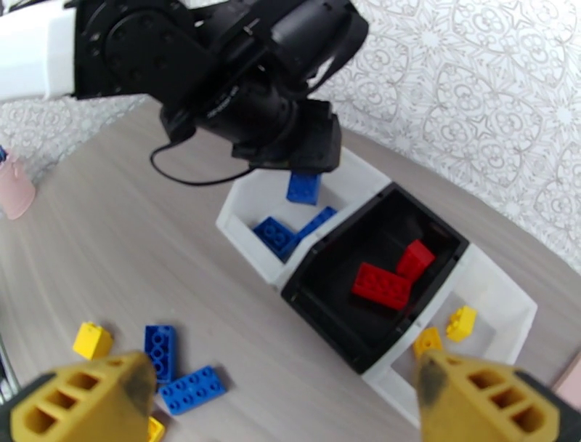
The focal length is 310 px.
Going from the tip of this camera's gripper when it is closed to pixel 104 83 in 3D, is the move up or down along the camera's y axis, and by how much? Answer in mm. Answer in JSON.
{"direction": "up", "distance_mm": 121}

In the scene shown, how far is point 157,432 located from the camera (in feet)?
0.73

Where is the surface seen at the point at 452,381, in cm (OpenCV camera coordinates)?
(4.7, 4.4, 6.6)

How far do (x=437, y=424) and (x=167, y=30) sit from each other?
0.19 metres

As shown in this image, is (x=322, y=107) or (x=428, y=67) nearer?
(x=322, y=107)

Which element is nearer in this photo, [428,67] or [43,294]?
[43,294]

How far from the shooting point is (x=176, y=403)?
9.57 inches

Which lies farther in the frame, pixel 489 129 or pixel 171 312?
pixel 489 129

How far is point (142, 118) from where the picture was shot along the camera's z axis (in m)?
0.58

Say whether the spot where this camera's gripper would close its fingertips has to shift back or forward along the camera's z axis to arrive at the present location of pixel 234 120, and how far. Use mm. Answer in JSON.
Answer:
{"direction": "forward", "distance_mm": 88}

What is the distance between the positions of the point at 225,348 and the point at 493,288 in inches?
12.20

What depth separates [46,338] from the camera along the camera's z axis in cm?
28.2

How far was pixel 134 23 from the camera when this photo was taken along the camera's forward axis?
101 millimetres

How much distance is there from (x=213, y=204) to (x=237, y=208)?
0.257 ft

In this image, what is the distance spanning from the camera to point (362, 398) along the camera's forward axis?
0.27m

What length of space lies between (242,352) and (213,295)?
0.08 metres

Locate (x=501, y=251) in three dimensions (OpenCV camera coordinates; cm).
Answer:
(33.3, 4.2, 37.7)

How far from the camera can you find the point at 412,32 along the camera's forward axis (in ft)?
1.19

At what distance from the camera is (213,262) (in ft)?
1.21

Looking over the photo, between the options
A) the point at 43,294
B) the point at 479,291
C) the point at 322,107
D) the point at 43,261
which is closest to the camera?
the point at 322,107

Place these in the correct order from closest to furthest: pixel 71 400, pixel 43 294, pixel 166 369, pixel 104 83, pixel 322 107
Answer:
1. pixel 71 400
2. pixel 104 83
3. pixel 322 107
4. pixel 166 369
5. pixel 43 294

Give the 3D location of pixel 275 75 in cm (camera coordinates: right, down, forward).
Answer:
(-0.7, -9.0, 16.8)

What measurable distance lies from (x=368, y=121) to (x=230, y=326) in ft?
1.43

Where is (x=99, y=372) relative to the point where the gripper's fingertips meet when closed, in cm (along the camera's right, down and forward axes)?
(-5.8, -0.5, -2.1)

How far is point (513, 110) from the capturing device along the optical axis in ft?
1.08

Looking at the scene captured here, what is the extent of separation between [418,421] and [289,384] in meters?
0.14

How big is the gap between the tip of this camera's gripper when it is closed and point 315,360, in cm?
22.8
